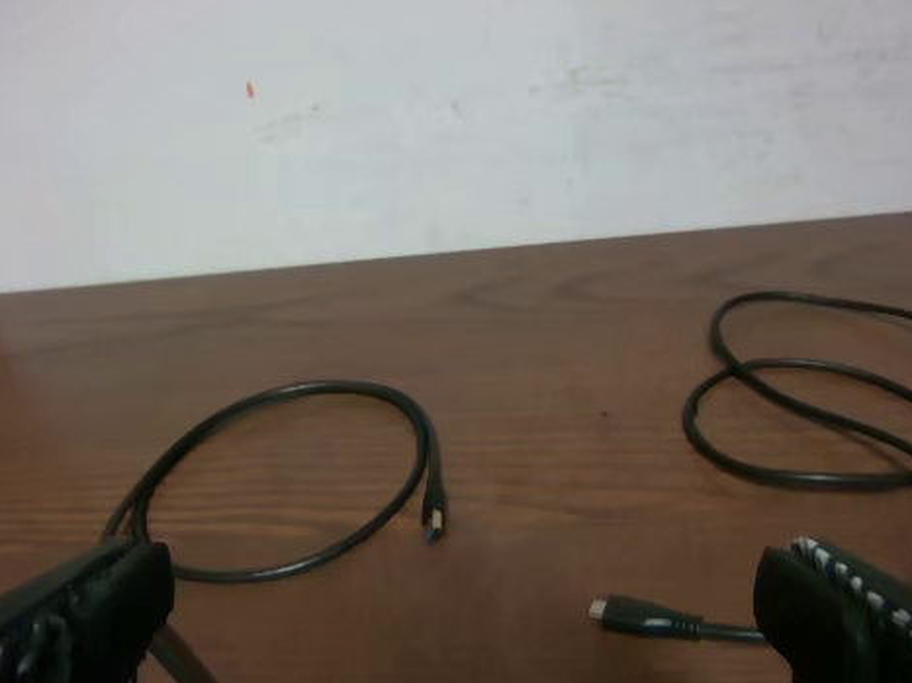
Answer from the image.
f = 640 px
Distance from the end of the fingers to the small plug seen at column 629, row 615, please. about 20.3 cm
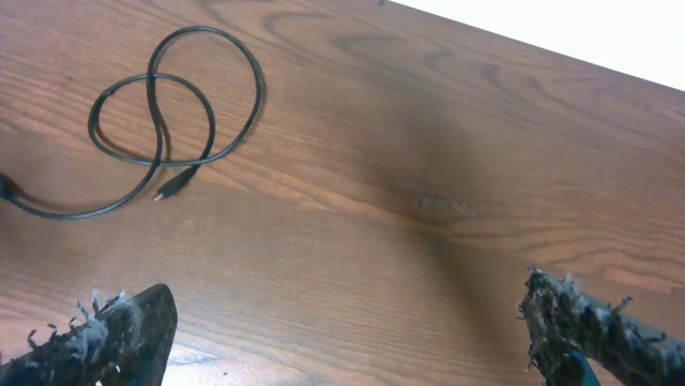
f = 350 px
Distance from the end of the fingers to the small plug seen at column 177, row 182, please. about 36.3 cm
